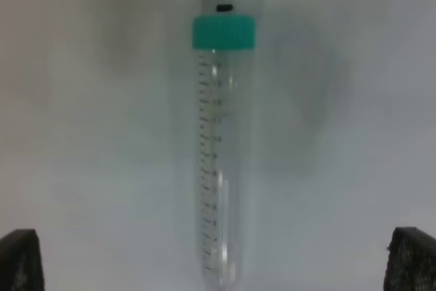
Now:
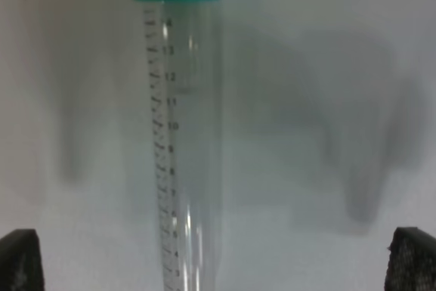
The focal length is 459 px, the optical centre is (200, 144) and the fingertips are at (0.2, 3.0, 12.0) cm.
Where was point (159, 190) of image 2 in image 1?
[203, 189]
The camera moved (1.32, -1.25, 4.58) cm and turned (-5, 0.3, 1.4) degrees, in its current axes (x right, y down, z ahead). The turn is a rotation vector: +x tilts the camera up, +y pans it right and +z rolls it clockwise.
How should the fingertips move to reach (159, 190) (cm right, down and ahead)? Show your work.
Same point in image 1: (203, 189)
Lens distortion: small
With the camera's turn undone = (203, 189) rotated by (5, -0.3, -1.4) degrees = (201, 149)
Shift in x = 201 − 159 = 42 px
Pixels from centre = 201 − 200 = 1 px
Depth = (focal length × move right − pixels from centre × move ahead) / shift = (459 × 1.32 − 1 × 4.58) / 42 = (605.88 − 4.58) / 42 = 601.3 / 42 = 14.3 cm
Right of the camera = (x − centre x) × depth / focal length = (159 − 200) × 14.3 / 459 = -1.3 cm
Down from the camera = (y − centre y) × depth / focal length = (190 − 144) × 14.3 / 459 = 1.4 cm
From the fingertips = (right, down, depth) − fingertips = (-1.3, 1.4, 14.3) − (0.2, 3.0, 12.0) = (-1.5, -1.6, 2.3) cm
Between the fingers? no
